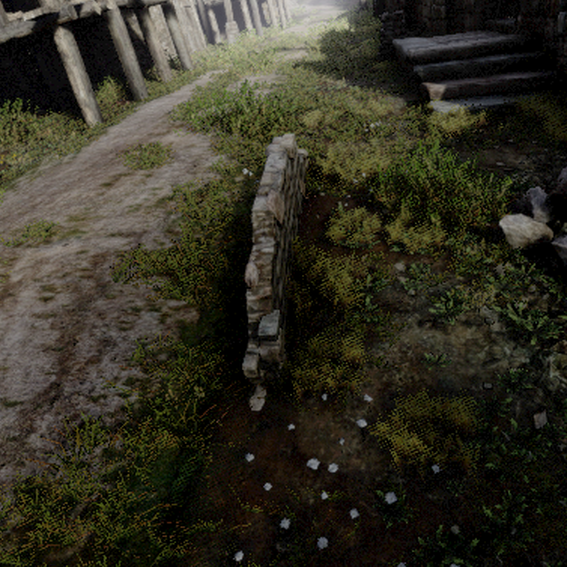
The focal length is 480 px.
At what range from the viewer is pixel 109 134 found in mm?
9202

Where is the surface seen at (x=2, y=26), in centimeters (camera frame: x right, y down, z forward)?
(-609, -562, 1005)

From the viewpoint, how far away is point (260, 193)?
422 centimetres

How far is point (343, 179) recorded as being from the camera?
614cm

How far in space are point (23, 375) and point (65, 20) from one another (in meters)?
9.03

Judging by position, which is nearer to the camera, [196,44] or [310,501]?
[310,501]

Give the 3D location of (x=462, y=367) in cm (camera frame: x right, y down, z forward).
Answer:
(131, 59, 355)

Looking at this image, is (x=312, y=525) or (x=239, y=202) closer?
(x=312, y=525)

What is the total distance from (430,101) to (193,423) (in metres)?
7.09

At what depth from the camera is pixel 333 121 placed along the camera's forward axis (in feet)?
27.3

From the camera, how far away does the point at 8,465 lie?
10.7ft

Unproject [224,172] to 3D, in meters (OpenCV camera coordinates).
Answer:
(-0.82, -1.61, 6.72)

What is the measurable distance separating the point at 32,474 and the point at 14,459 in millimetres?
334

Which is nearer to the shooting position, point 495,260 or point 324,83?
point 495,260

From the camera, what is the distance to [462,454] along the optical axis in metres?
3.03

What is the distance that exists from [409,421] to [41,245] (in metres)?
4.69

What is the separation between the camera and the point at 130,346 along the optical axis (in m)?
4.04

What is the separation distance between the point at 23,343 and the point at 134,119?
6966mm

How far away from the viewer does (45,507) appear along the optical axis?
2.93m

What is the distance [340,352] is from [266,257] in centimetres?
93

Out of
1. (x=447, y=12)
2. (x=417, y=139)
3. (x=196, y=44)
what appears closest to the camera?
(x=417, y=139)

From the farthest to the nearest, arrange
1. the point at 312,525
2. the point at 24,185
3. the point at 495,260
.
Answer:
the point at 24,185 > the point at 495,260 > the point at 312,525

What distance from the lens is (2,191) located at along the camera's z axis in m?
7.67
